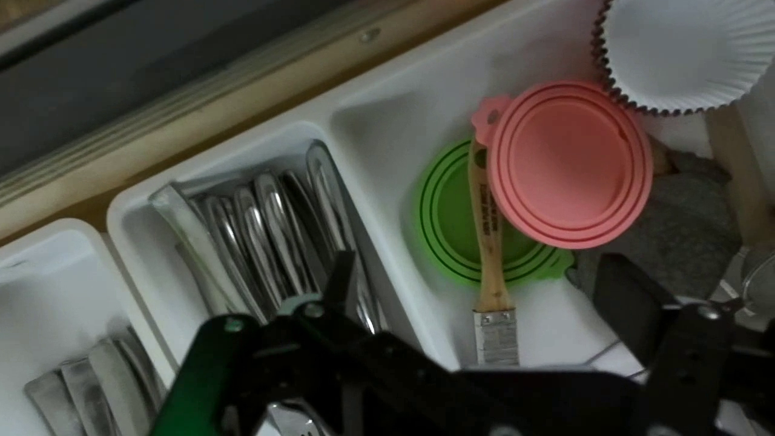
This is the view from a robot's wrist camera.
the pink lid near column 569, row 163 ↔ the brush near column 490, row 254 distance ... 2.5 inches
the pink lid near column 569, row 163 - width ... 3.4 inches
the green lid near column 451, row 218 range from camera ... 10.1 inches
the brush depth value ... 9.9 inches
